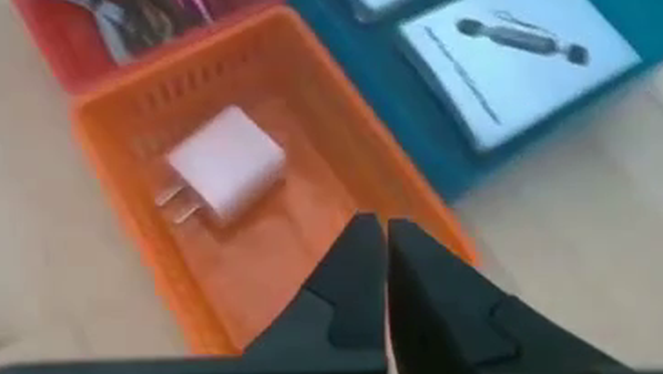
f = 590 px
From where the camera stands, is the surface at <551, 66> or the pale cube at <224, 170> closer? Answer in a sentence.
Looking at the surface at <551, 66> and the pale cube at <224, 170>, what sits nearer the lens is the pale cube at <224, 170>.
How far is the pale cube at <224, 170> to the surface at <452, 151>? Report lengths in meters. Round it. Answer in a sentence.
The estimated distance from the surface at <452, 151> to the pale cube at <224, 170> is 0.12 m.
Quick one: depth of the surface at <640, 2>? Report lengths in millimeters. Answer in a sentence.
The z-distance from the camera to the surface at <640, 2> is 335 mm.
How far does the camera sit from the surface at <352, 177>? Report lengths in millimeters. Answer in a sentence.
The camera is separated from the surface at <352, 177> by 302 mm.
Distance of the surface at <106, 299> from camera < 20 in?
Yes
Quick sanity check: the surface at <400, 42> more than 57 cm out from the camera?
No
